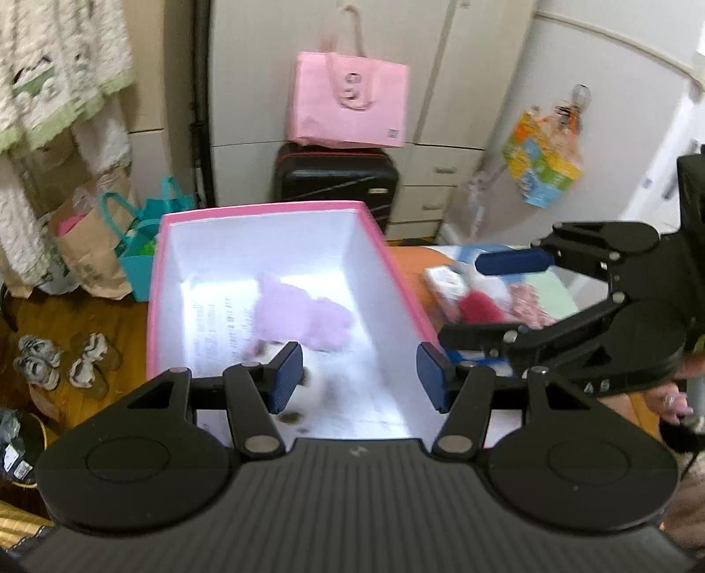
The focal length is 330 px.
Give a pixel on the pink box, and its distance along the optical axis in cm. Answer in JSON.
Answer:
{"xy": [265, 210], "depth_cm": 31.4}

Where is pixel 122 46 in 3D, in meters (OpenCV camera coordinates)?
(-0.616, -0.594, 0.537)

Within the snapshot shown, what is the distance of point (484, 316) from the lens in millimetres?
350

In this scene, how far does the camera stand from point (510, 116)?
1.072 meters

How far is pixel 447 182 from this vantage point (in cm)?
131.8

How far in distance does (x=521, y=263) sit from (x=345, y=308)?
19.6 cm

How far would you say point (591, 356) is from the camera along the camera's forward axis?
0.109m

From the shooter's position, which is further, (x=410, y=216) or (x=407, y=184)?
(x=410, y=216)

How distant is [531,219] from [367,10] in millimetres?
879

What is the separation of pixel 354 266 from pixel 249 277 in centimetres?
12.4

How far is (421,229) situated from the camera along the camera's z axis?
1493 millimetres

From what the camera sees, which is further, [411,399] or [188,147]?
[188,147]

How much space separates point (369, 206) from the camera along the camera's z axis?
3.161 feet

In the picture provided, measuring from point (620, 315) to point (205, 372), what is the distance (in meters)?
0.331

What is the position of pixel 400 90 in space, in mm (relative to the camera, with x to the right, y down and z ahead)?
(126, -518, 833)

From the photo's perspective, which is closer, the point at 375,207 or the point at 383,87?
the point at 383,87

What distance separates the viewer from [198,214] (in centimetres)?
29.0

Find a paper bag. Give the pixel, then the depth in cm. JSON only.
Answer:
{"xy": [88, 247], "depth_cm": 69.9}

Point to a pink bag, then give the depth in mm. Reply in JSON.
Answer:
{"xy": [348, 106], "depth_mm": 819}

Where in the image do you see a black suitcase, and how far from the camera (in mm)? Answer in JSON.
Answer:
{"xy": [335, 185], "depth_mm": 884}

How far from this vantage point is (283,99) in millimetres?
860
